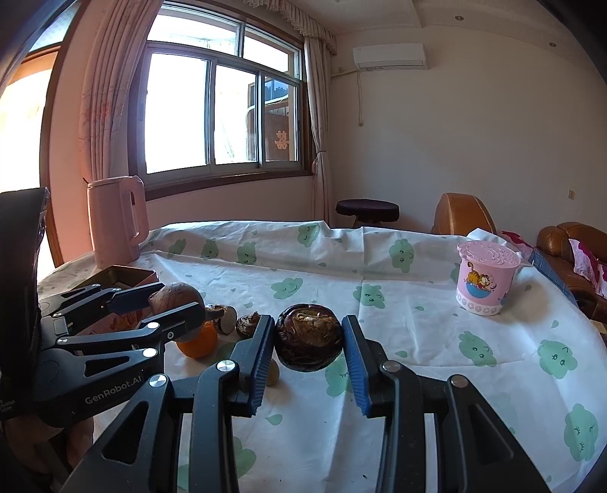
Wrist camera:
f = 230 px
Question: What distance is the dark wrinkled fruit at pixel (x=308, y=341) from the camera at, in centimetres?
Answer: 10.7 cm

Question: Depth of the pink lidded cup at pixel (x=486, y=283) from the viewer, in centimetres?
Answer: 23.8 cm

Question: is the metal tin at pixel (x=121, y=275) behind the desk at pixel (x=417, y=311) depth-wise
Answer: Yes

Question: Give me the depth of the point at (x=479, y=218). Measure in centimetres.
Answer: 98.3 cm

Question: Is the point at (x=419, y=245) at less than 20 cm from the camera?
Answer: No

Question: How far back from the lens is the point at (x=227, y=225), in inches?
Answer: 19.2 in

